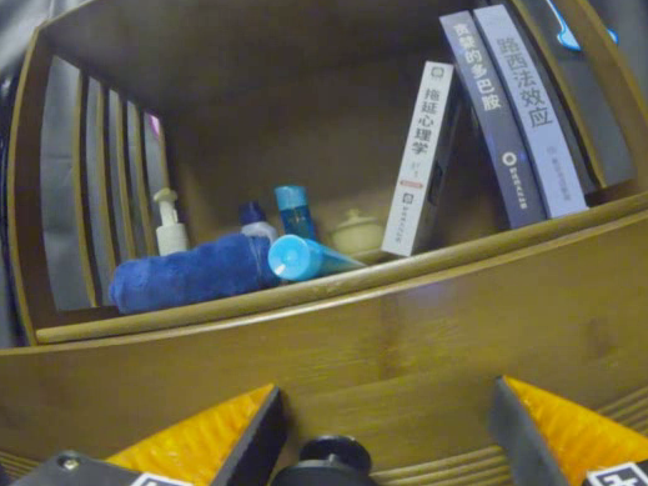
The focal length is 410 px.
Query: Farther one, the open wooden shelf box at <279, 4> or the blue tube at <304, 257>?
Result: The open wooden shelf box.
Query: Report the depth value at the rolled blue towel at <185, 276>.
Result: Roughly 366 mm.
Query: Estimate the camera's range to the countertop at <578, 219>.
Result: Roughly 230 mm.
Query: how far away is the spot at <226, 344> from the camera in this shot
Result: Roughly 161 mm.
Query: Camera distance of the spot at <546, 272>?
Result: Roughly 145 mm.
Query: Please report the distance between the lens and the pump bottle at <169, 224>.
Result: Roughly 549 mm.
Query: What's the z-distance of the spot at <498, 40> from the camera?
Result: Roughly 324 mm.
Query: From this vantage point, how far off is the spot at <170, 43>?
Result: Roughly 454 mm.
